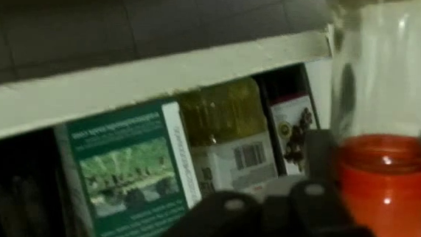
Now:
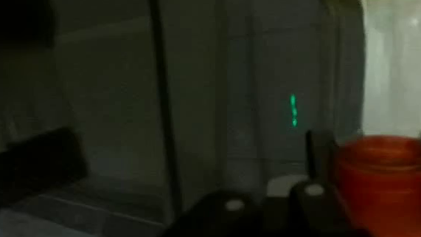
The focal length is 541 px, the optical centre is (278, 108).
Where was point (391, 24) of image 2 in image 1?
moved
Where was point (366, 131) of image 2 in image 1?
moved
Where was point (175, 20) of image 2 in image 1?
out of view
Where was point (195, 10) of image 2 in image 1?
out of view
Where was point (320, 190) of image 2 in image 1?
on the gripper
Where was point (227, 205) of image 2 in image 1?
on the gripper
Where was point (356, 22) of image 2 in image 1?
moved
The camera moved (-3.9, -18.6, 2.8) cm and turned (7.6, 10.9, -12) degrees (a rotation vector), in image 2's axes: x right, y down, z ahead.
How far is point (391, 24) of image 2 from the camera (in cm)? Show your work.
Same point in image 1: it moved, so can't triangulate
Depth ≈ 13.2 cm
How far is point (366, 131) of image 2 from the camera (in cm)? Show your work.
Same point in image 1: it moved, so can't triangulate
Depth ≈ 14.5 cm
